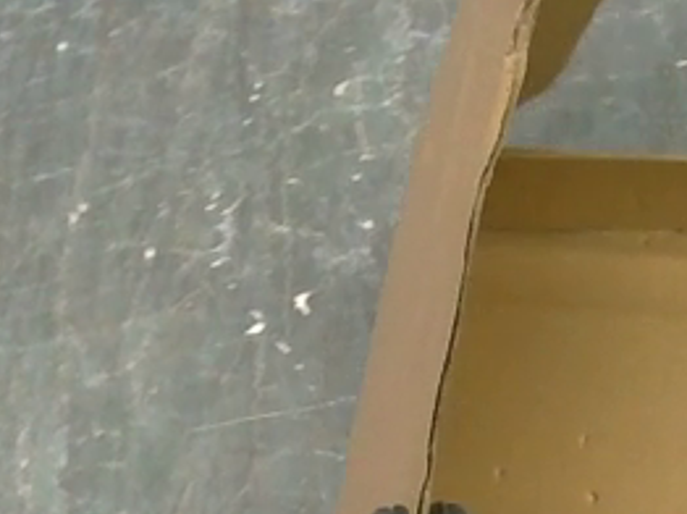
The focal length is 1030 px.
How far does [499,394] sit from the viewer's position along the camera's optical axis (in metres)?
0.41

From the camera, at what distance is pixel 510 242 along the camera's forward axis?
1.415 ft

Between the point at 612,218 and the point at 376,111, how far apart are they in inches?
5.46

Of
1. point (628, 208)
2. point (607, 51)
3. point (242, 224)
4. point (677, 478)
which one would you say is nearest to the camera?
point (677, 478)

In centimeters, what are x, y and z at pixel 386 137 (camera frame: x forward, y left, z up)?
(49.2, -2.1, 5.5)

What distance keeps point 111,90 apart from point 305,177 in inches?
5.27

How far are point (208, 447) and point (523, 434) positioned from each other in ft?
0.47

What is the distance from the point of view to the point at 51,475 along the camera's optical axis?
1.576 feet

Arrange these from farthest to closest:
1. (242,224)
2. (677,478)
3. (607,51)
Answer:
(242,224) → (607,51) → (677,478)

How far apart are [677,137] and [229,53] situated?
235 millimetres

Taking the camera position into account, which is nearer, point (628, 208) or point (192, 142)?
point (628, 208)

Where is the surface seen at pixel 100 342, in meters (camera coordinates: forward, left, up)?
(0.502, 0.116, -0.042)

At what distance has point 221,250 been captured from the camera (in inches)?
19.62

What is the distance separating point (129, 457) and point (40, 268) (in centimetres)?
12.0

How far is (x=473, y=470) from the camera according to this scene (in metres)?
0.40

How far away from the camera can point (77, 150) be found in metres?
0.56

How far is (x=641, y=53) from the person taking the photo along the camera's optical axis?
0.46m

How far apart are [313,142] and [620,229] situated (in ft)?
0.53

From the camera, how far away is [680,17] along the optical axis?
462 mm

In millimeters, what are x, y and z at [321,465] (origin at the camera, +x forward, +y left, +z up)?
(433, 9, -89)

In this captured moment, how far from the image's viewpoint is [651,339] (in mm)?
398

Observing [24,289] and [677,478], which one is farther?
[24,289]
